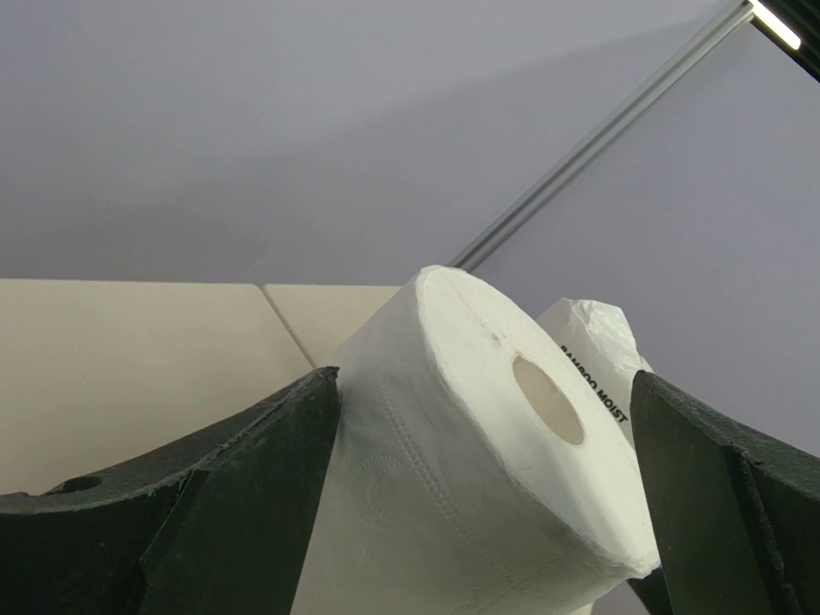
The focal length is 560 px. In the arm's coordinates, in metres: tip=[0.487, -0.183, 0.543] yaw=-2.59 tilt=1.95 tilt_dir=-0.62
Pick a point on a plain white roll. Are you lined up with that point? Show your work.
Plain white roll: at (483, 518)
Spot straight below the gripper: (483, 383)
Offset right in the image ≈ 0.010 m
Offset up in the image ≈ -0.037 m
Image right, in the arm's axes = (cos(yaw), sin(yaw)) = (cos(-2.59), sin(-2.59)) = (-0.852, -0.524)
Image up, in the arm's axes = (-sin(yaw), cos(yaw)) = (0.524, -0.852)
Move = offset right × image right + offset up × image up = 0.010 × (-0.852, -0.524) + (-0.037) × (0.524, -0.852) = (-0.028, 0.026) m
Target = tip + move = (0.487, -0.183) + (-0.028, 0.026) = (0.459, -0.157) m
Length of the move = √((-0.028)² + 0.026²) = 0.038 m
Lined up (within 0.02 m)? 0.038 ≥ 0.02, so no
